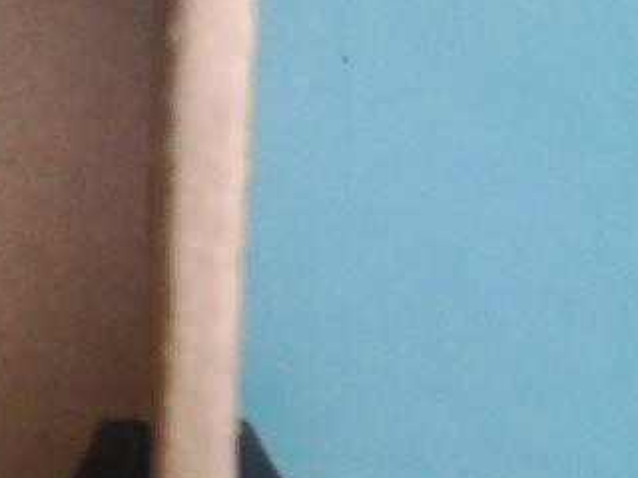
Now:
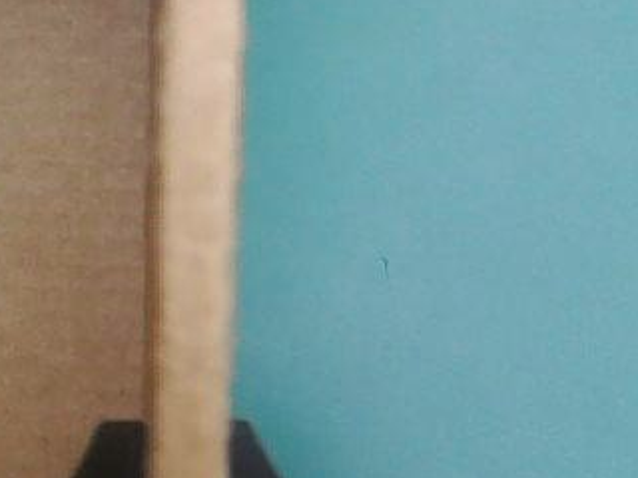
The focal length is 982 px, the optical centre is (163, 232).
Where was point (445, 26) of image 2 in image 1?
out of view
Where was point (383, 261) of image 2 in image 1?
[325, 59]
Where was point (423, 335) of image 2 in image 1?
[380, 188]
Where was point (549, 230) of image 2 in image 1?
[585, 19]
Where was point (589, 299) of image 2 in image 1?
[631, 139]
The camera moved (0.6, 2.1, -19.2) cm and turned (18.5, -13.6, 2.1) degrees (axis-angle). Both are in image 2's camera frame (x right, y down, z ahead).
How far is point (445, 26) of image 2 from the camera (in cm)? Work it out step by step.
Same point in image 1: out of view, so can't triangulate
Depth by eye ≈ 47.6 cm
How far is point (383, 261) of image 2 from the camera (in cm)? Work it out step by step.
Same point in image 1: (325, 59)
Lens distortion: small
Without the rotation = (325, 59) rotated by (-18.5, 13.6, -2.1) degrees = (578, 369)
Parallax in x = 578 − 383 = 195 px
Pixels from centre = 578 − 163 = 415 px
Depth = (focal length × move right − pixels from centre × move ahead) ÷ parallax = (982 × 0.6 − 415 × (-19.2)) ÷ 195 = (589.2 − (-7968)) ÷ 195 = 8557.2 ÷ 195 = 43.9 cm
